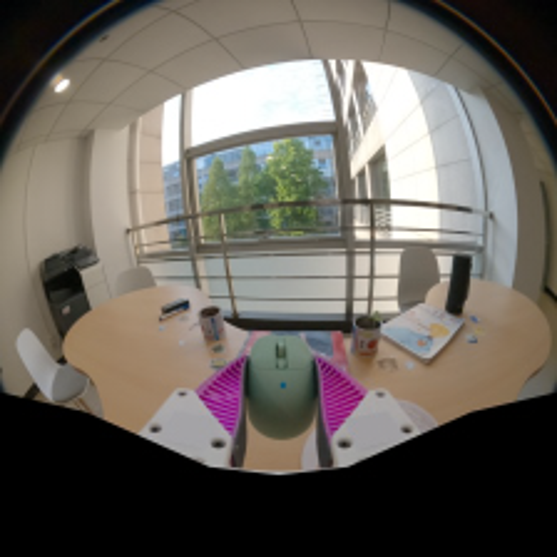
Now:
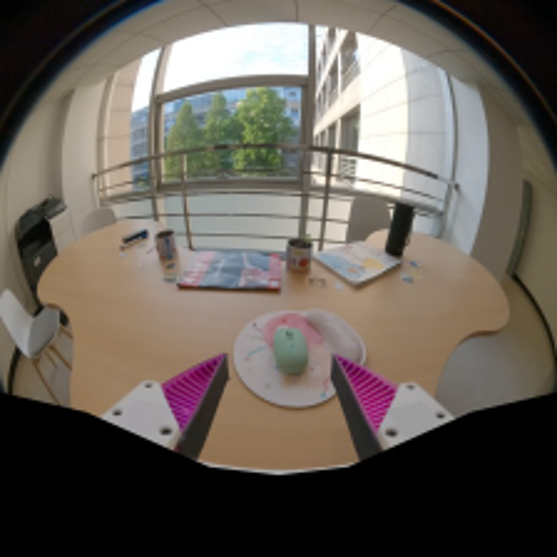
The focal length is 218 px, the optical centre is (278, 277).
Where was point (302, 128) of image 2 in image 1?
[338, 179]
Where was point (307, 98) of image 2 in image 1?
[338, 145]
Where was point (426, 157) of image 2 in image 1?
[458, 191]
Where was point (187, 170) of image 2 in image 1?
[226, 231]
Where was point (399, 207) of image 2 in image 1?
[457, 261]
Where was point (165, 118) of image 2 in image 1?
[197, 174]
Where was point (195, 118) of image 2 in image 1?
[227, 174]
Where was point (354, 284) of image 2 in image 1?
[426, 361]
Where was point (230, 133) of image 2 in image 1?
[263, 189]
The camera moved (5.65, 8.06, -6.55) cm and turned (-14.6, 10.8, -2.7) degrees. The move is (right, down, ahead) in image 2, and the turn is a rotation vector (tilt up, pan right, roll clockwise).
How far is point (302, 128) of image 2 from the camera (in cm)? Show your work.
Same point in image 1: (338, 179)
Lens distortion: too large to triangulate
Depth ≈ 152.5 cm
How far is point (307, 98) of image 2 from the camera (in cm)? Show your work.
Same point in image 1: (338, 145)
Lens distortion: too large to triangulate
Depth ≈ 134.4 cm
